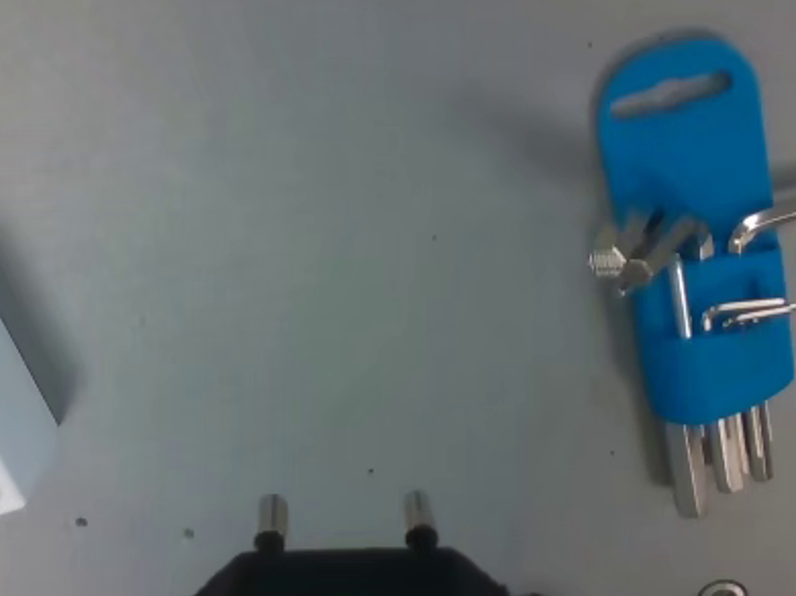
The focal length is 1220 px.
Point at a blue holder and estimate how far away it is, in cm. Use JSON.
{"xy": [686, 158], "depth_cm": 35.3}
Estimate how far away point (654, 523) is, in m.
0.417
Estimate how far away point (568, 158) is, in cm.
35.7
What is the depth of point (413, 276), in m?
0.374
